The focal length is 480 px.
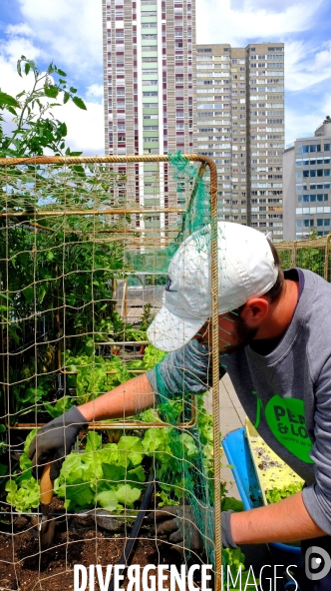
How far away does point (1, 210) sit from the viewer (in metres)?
2.33

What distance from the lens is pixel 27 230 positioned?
3.20 meters

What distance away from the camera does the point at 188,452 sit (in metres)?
2.36

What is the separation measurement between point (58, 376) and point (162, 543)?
6.76 ft

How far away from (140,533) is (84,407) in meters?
0.81

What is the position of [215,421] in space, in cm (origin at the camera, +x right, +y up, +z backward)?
(16, -41, -157)

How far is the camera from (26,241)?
3.37 metres

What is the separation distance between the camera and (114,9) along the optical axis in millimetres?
75866

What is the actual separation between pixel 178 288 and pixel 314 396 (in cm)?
54

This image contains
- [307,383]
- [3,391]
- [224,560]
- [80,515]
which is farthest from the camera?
[3,391]

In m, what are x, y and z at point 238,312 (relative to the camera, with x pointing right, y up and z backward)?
(0.24, -0.06, -1.56)

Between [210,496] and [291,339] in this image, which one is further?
[210,496]

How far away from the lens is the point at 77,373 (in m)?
3.96

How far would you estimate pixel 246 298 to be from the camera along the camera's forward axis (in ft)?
4.93

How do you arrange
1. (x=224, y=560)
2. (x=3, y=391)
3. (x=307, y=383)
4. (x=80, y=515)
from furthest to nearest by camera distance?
1. (x=3, y=391)
2. (x=80, y=515)
3. (x=224, y=560)
4. (x=307, y=383)

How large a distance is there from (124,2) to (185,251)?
286ft

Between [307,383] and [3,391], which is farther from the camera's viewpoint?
[3,391]

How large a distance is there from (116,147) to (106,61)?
13501mm

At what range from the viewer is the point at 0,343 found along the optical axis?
115 inches

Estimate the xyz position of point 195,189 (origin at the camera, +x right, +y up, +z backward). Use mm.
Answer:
(116, 404, -1822)

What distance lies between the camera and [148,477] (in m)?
2.89

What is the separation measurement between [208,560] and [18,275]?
6.24 ft

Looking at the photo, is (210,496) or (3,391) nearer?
(210,496)
